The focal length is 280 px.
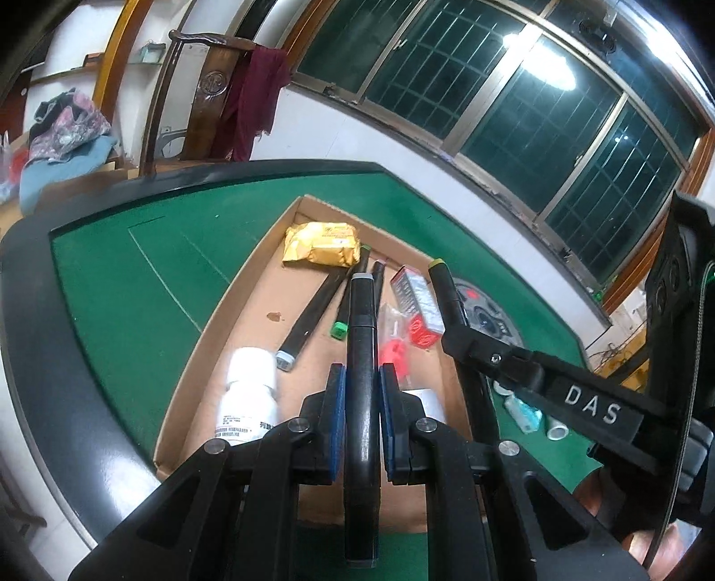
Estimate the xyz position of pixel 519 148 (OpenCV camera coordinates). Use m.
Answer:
(0.853, -0.825, 1.110)

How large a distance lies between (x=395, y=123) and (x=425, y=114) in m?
0.20

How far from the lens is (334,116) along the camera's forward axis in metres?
1.30

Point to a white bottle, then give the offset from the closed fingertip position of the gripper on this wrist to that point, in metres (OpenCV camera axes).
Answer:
[250,393], offset (-0.052, 0.009, -0.010)

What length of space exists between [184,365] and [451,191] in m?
1.40

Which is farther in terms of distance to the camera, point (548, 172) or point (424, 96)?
point (424, 96)

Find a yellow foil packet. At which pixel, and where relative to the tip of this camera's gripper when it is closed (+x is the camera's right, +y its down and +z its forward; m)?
(322, 245), offset (-0.033, -0.087, 0.109)

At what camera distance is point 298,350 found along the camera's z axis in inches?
6.80

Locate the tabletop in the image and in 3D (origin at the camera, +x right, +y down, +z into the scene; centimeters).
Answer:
[133,291], at (-16.2, -0.9, 14.8)

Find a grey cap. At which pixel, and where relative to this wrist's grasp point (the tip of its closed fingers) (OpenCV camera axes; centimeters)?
[362,276], offset (0.2, -5.0, 2.1)

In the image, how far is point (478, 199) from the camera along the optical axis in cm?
121.8

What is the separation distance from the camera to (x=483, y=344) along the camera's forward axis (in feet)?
0.41

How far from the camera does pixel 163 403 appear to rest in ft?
0.39

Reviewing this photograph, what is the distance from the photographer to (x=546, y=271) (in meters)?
1.21

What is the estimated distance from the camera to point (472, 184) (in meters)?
1.20

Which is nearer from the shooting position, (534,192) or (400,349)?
(400,349)

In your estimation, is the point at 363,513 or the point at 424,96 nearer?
the point at 363,513

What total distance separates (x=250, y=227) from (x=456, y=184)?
1.26 meters

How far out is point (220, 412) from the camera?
0.358ft

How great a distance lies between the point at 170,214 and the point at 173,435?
0.22 metres

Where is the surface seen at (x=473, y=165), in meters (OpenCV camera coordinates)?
(0.604, -0.735, 1.239)
